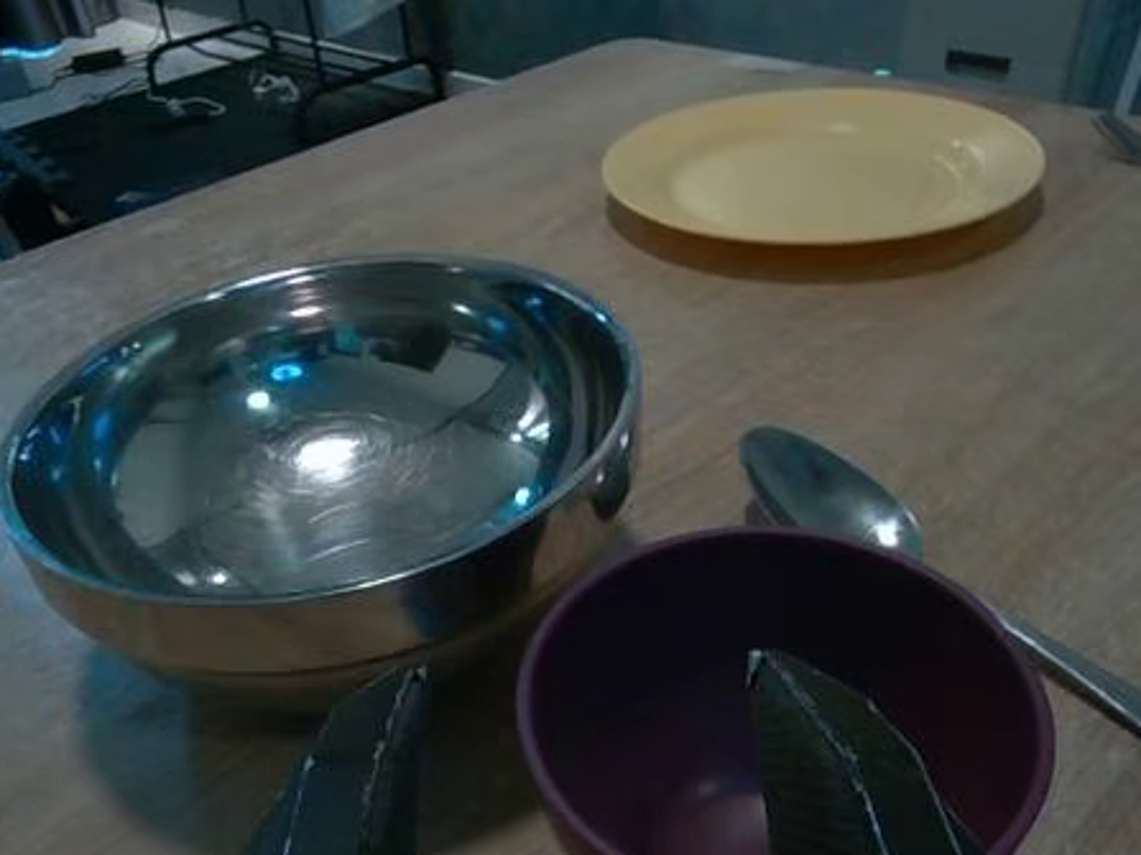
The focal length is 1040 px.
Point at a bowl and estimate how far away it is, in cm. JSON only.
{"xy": [317, 478], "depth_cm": 31.5}
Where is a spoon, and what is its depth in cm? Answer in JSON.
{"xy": [805, 483], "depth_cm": 31.9}
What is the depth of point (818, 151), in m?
0.535
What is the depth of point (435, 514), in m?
0.303
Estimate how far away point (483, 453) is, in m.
0.312
